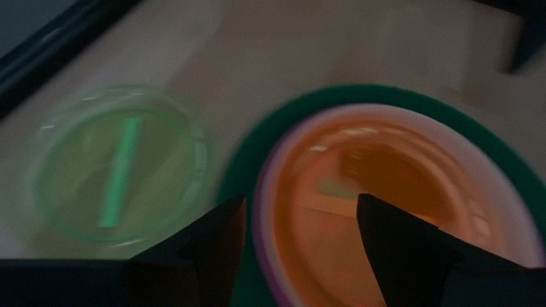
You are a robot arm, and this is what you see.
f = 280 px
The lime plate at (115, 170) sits 0.229 meters from the camera.
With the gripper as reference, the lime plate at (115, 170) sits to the left.
